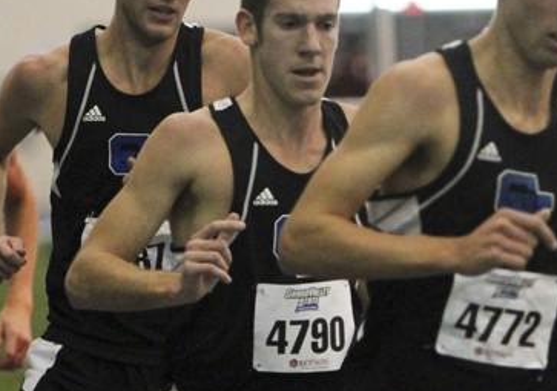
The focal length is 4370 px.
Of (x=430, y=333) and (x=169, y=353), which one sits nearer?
(x=430, y=333)

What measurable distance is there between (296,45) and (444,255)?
1834 mm

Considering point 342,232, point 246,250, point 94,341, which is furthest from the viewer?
point 94,341

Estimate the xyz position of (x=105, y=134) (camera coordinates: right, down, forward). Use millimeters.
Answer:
(-436, -154, 10988)

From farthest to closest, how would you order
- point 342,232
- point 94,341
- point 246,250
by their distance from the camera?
1. point 94,341
2. point 246,250
3. point 342,232

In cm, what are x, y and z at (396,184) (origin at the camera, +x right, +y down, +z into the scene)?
(22, -2, 797)

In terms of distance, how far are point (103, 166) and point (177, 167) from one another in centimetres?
185

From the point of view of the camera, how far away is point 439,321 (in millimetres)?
7908

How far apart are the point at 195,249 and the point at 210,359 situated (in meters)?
0.97

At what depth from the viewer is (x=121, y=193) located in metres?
9.35

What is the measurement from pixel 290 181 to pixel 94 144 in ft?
6.30

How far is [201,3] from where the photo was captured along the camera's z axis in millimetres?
37976

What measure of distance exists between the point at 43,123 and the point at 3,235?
0.31 meters

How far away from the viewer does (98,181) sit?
11.0 metres

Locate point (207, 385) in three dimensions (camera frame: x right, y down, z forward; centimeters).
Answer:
(-15, 41, 934)

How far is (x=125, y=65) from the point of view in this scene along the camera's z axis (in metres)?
11.2

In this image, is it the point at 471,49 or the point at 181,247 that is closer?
the point at 471,49

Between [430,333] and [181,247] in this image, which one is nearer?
[430,333]

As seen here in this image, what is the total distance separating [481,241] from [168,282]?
1.54m

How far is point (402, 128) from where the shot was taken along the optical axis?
7.73 meters

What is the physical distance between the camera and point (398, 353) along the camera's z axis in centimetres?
801

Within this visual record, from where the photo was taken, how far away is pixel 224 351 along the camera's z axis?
923 cm

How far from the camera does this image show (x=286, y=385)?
30.2ft
